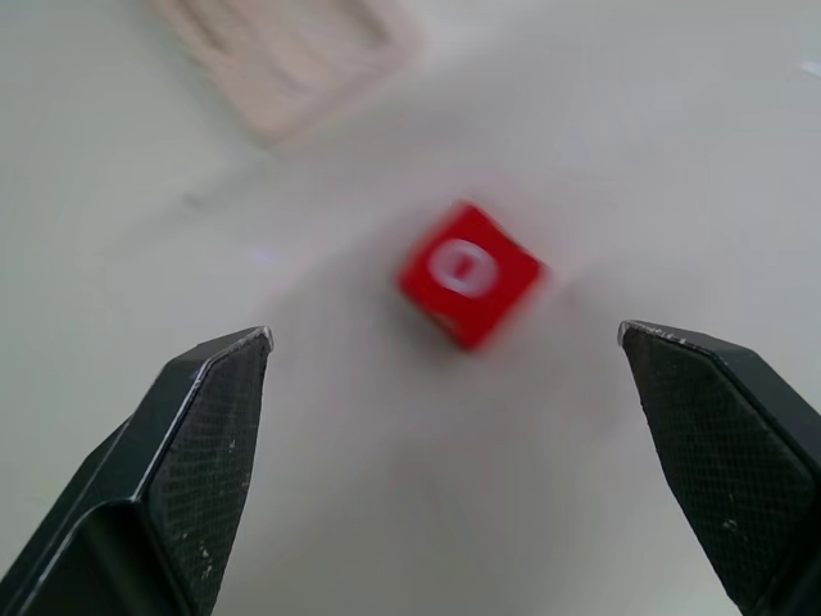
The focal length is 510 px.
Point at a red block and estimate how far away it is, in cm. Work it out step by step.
Pixel: (468, 275)
Edge pixels: (428, 237), (510, 313)
Size in the image = √((510 - 428)² + (313 - 237)²) = 112 px
Physical size ≈ 2.7 cm
Distance = focal length · physical size / size in the image = 510 · 2.7 / 112 = 12.3 cm
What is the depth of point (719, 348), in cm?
7.6
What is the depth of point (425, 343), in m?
0.126
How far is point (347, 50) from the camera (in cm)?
15.0
